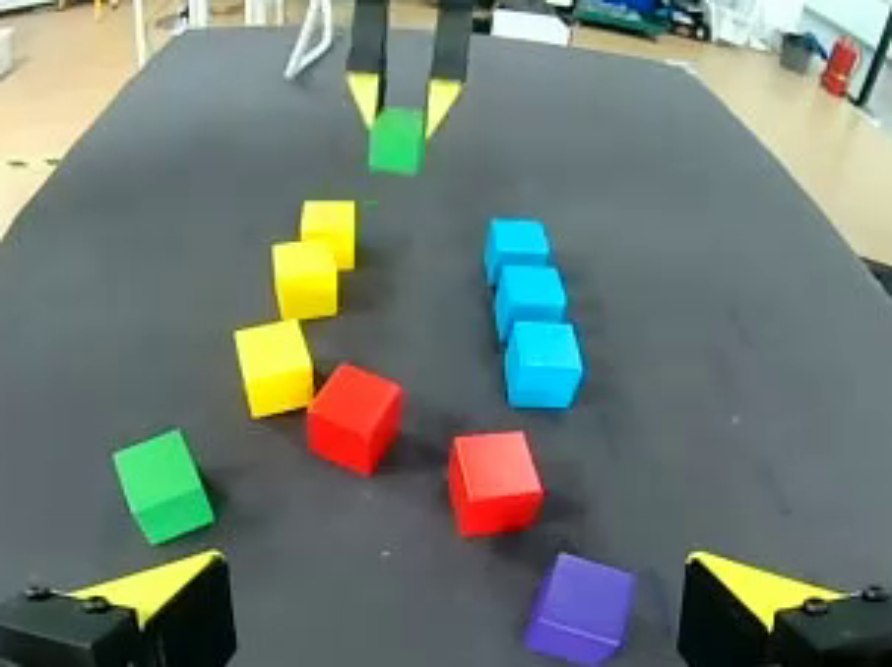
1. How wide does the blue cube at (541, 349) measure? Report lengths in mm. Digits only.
34
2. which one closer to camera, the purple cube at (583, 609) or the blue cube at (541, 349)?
purple cube
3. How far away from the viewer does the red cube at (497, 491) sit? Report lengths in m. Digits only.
0.232
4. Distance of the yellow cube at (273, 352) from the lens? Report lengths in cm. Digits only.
26.5
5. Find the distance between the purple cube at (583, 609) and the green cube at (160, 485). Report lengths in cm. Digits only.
15.9
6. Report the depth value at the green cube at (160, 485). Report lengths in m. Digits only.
0.207
